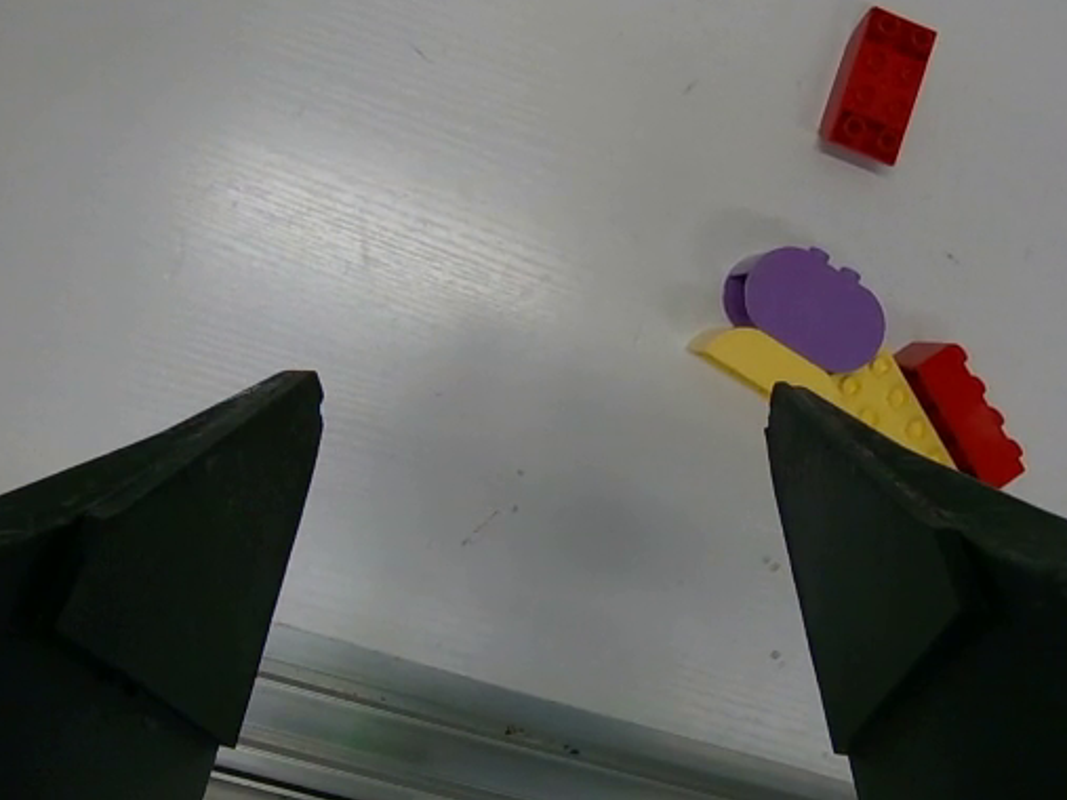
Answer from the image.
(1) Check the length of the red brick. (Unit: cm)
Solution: Approximately 6.2 cm
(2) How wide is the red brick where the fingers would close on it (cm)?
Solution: Approximately 3.6 cm
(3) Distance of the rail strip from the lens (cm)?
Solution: Approximately 34.6 cm
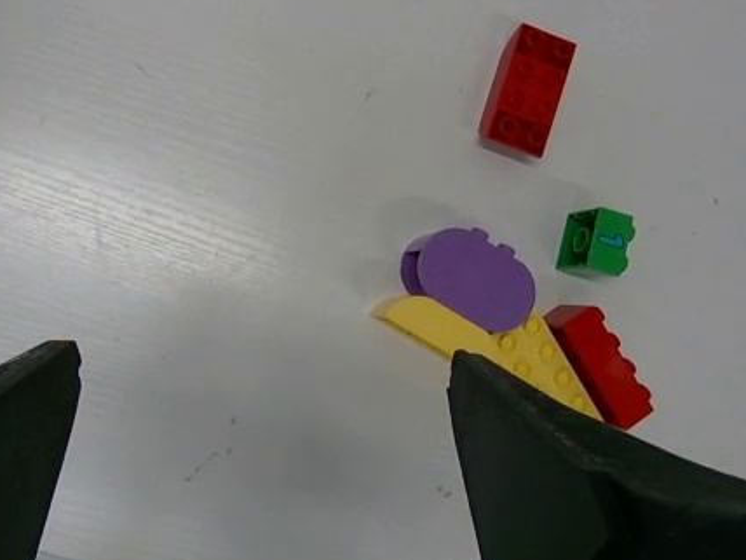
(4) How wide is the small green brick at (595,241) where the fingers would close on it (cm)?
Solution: Approximately 3.3 cm
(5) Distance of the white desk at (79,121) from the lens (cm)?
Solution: Approximately 34.1 cm
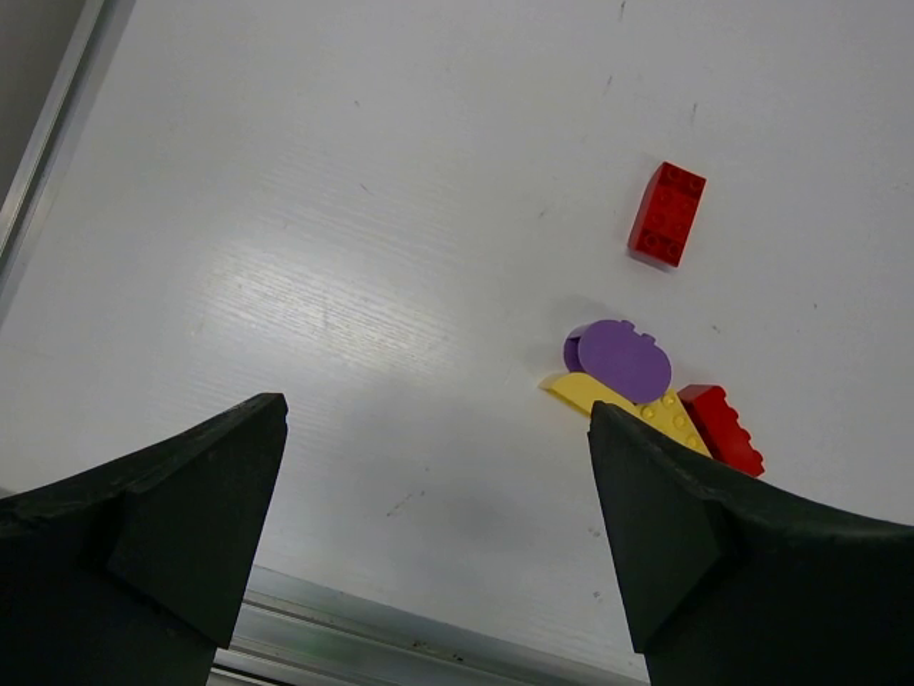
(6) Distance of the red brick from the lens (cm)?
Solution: Approximately 36.4 cm
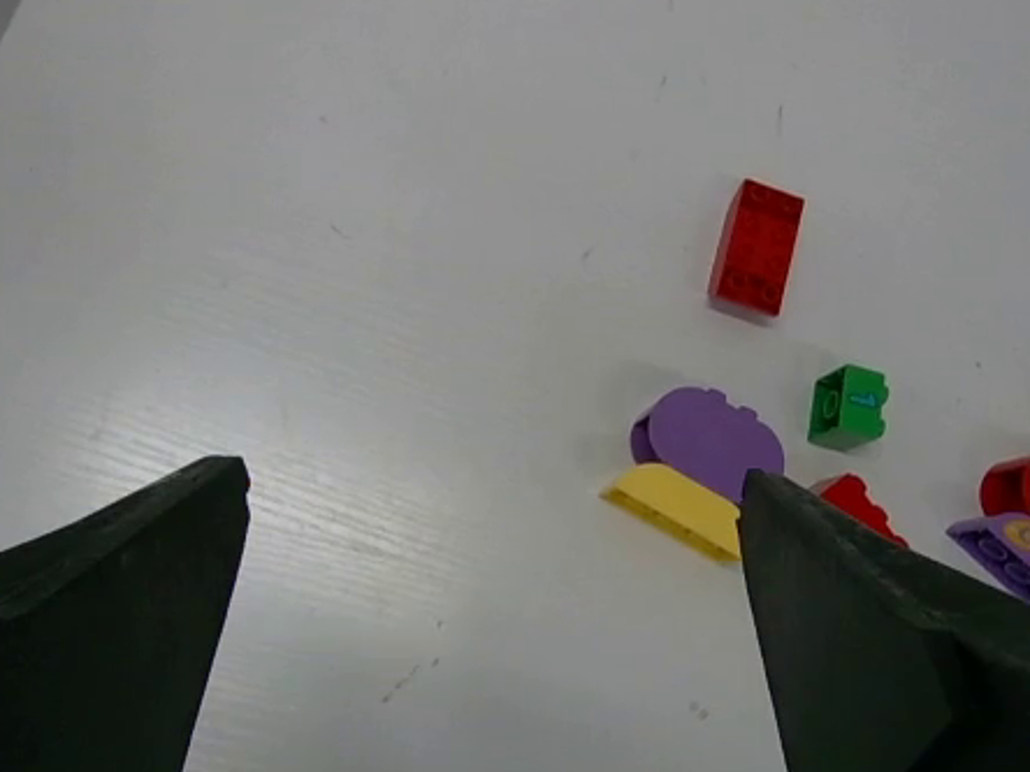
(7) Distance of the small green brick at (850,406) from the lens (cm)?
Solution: Approximately 40.5 cm
